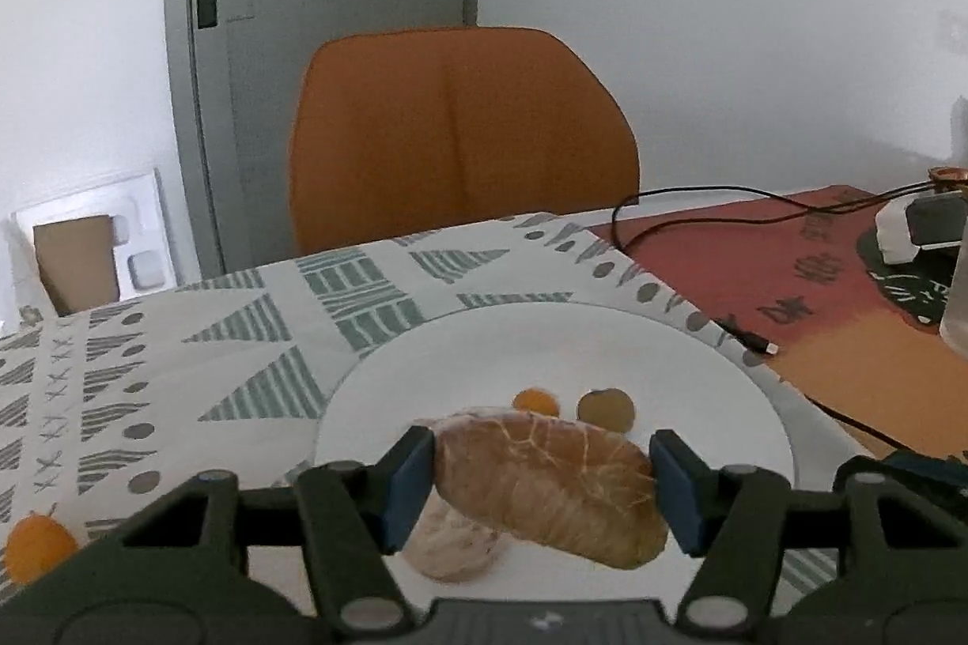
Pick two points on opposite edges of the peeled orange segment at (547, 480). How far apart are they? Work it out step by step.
Actual size ≈ 3.0 cm
Edges: (529, 542), (566, 421)
Size in the image = √((566 - 529)² + (542 - 421)²) = 127 px
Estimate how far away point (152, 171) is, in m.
1.251
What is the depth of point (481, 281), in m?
0.412
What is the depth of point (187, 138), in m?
1.271
